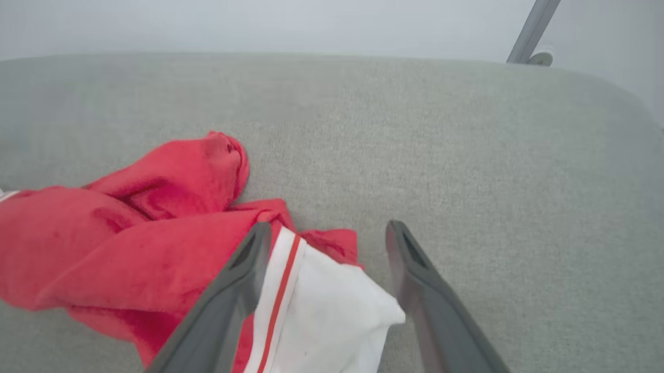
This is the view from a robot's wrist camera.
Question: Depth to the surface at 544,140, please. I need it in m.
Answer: I'd say 0.289 metres.

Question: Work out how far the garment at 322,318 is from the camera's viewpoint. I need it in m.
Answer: Roughly 0.162 metres from the viewpoint.

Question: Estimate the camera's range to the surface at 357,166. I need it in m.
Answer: 0.270 metres from the camera.

